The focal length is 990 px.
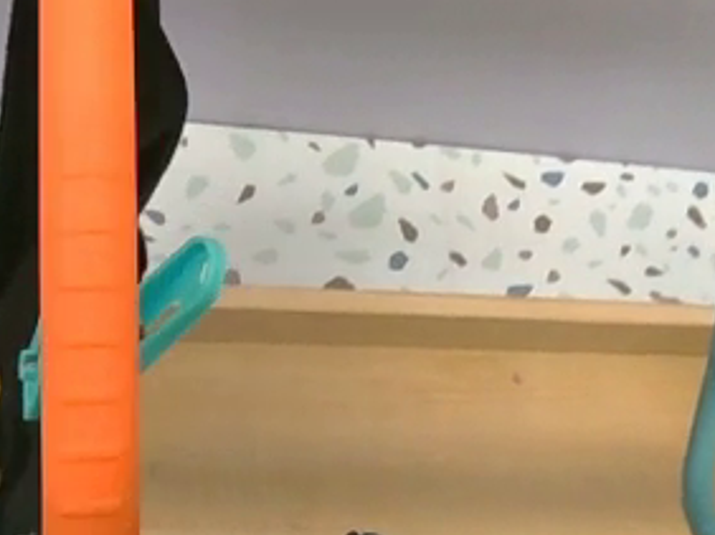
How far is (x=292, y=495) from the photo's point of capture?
0.58 metres

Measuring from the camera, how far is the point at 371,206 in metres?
0.70

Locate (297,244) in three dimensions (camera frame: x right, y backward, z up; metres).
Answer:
(-0.041, -0.672, 0.014)

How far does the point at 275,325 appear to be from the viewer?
604 mm

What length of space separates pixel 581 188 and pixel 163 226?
1.028 feet

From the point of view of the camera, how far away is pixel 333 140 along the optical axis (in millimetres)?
721

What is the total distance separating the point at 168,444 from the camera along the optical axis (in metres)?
0.57

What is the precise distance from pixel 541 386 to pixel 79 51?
56.3 centimetres

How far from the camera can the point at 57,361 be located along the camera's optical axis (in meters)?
0.12

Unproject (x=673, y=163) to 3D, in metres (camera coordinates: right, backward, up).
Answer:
(0.238, -0.794, 0.076)

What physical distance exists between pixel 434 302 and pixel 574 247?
0.16 metres

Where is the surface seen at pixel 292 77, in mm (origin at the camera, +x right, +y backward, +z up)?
(-44, -670, 124)

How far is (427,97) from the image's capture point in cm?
70.2

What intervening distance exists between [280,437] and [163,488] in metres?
0.08

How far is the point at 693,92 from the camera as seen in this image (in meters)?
0.72

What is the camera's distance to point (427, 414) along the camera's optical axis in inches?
24.77

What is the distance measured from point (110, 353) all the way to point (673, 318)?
1.921 feet

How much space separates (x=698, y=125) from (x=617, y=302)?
177 millimetres
